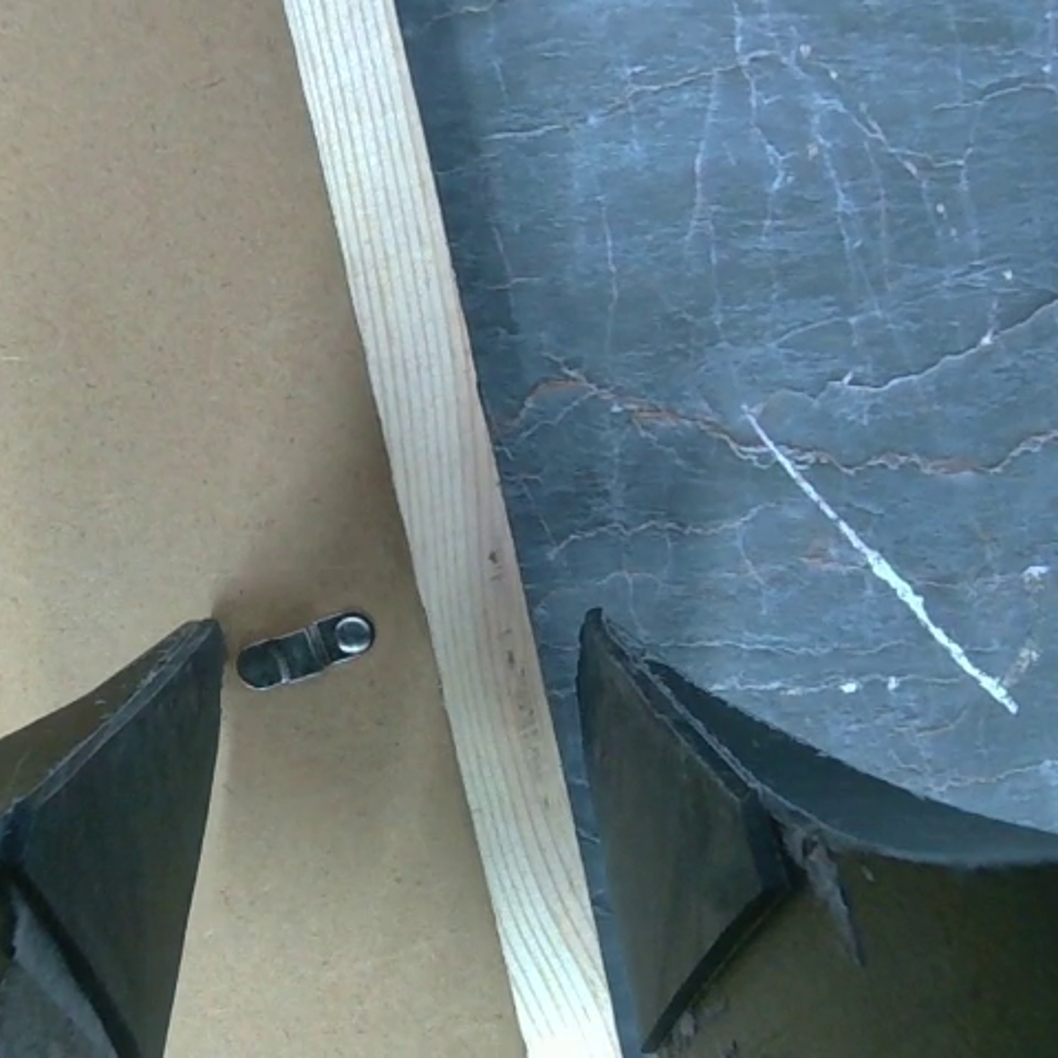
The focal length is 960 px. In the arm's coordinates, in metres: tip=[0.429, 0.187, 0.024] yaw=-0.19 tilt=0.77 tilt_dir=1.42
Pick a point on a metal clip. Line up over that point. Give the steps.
Metal clip: pixel (307, 651)
Spot straight below the gripper: (403, 623)
Gap right in the image ≈ -0.016 m
Gap up in the image ≈ -0.005 m
Image right, in the arm's axes = (cos(yaw), sin(yaw)) = (cos(-0.19), sin(-0.19)) = (0.982, -0.189)
Image up, in the arm's axes = (-sin(yaw), cos(yaw)) = (0.189, 0.982)
Move = gap right × image right + gap up × image up = -0.016 × (0.982, -0.189) + (-0.005) × (0.189, 0.982) = (-0.017, -0.002) m
Target = tip + move = (0.429, 0.187) + (-0.017, -0.002) = (0.412, 0.185) m
Length of the move = √((-0.017)² + (-0.002)²) = 0.017 m
Lined up already (within 0.02 m)? 0.017 < 0.02, so yes
